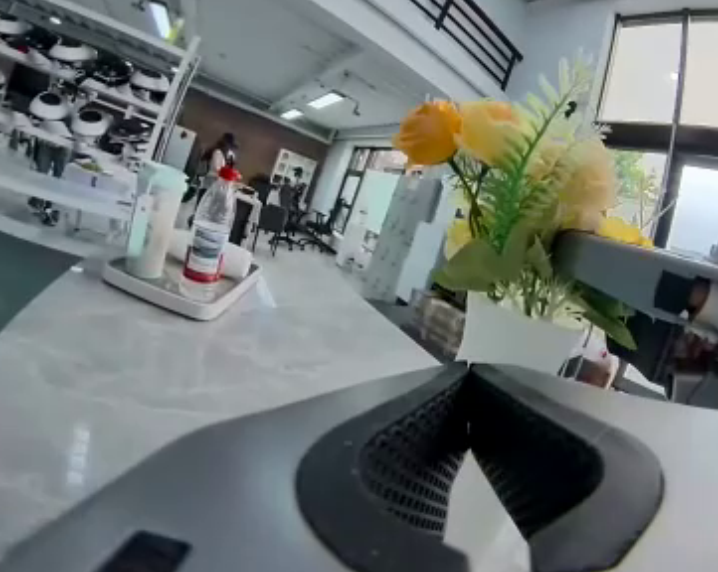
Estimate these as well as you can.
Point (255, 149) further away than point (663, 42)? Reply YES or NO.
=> YES
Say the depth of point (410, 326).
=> 286 cm
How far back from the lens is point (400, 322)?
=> 323 cm
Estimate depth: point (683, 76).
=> 138 cm
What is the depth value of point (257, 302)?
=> 68 cm
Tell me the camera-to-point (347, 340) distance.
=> 64 cm
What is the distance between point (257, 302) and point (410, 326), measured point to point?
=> 232 cm
